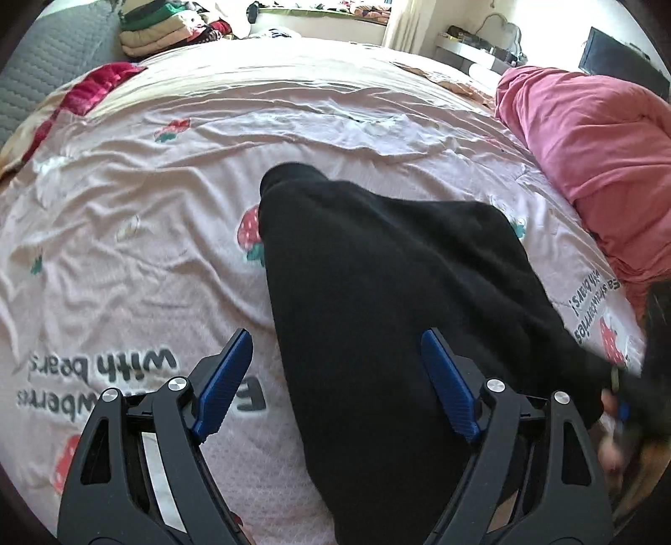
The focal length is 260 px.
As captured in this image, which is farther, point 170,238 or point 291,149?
point 291,149

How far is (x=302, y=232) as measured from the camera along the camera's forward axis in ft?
0.489

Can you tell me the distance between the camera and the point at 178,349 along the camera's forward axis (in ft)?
0.480

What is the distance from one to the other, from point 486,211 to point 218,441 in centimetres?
25.9

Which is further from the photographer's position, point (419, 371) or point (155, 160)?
point (155, 160)

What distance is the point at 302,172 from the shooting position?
0.185m

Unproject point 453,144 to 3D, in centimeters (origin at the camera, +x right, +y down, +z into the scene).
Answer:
(19.2, -20.0, 35.4)

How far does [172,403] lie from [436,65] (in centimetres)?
164.7

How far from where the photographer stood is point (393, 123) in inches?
14.60

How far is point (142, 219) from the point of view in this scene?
19.9 cm

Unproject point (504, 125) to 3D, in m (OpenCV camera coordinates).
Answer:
(0.454, -0.378, 0.504)

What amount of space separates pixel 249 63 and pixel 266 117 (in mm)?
480

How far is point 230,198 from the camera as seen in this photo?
0.232 meters

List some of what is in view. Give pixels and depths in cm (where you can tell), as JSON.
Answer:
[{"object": "pink strawberry-print bedsheet", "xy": [139, 234], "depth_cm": 19.0}, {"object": "pink duvet", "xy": [587, 138]}, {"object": "red cloth", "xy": [92, 92]}, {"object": "small black fleece garment", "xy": [389, 293], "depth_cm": 12.9}]

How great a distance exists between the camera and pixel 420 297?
131 millimetres

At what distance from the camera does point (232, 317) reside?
16.7cm

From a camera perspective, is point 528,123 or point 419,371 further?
point 528,123

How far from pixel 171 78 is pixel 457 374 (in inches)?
34.31
